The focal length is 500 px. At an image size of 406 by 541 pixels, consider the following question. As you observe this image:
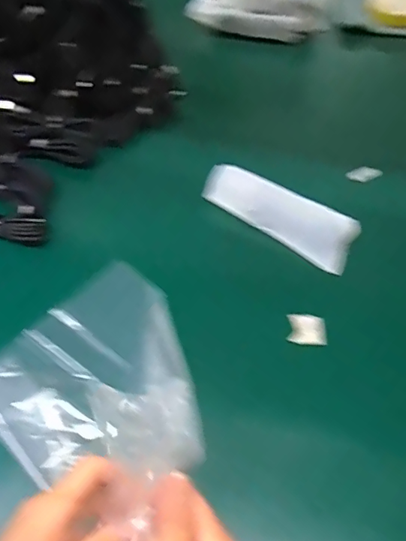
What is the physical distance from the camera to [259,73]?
0.711m

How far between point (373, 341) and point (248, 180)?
0.255m

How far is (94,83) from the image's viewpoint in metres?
0.614

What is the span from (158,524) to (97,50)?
1.746ft

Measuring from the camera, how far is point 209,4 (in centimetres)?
68.7

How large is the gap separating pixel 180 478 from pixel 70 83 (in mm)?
475

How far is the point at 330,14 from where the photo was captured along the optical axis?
2.336 ft

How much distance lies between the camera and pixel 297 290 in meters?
0.646

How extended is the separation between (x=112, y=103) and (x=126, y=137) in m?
0.057

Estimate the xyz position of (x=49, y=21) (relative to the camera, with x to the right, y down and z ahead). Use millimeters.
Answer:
(-174, -283, 583)

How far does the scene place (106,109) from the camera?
0.623 m

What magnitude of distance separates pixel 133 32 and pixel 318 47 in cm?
26.6

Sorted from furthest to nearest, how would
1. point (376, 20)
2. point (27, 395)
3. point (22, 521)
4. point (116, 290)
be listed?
point (376, 20)
point (116, 290)
point (27, 395)
point (22, 521)

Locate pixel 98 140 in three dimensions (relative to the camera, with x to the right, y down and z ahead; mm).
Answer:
(-119, -148, 579)

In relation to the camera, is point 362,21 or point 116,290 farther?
point 362,21

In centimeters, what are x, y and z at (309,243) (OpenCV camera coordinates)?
(11.1, -2.8, 52.6)

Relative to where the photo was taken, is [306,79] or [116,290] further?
[306,79]

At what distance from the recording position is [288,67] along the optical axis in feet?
2.360

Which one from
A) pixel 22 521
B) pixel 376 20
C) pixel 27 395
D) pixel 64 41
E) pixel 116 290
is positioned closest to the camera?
pixel 22 521

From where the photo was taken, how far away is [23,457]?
0.395 metres

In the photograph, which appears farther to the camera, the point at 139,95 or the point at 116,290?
the point at 139,95

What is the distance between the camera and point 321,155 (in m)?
0.702

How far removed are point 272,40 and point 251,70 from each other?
55 mm
